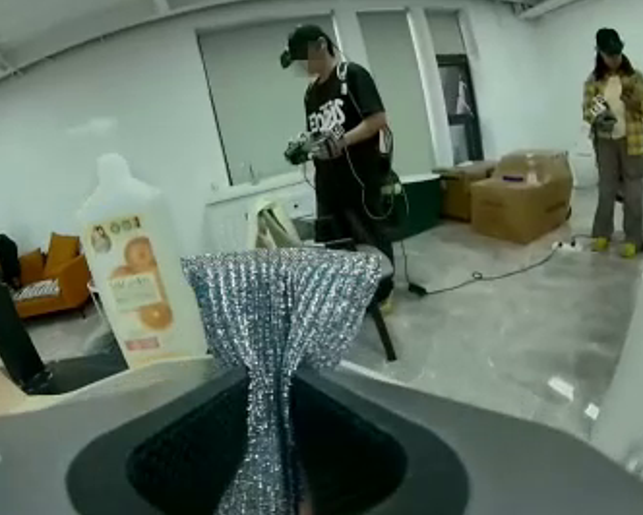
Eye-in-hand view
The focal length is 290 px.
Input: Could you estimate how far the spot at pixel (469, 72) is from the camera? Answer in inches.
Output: around 129.0 in
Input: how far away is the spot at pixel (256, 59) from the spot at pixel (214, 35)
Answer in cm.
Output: around 51.7 cm
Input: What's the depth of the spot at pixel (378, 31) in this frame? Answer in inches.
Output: around 110.4 in
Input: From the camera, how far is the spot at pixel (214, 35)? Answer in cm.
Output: around 235.3 cm
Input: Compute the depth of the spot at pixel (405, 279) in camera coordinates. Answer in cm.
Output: around 203.4 cm
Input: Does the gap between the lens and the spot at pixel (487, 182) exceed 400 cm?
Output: no
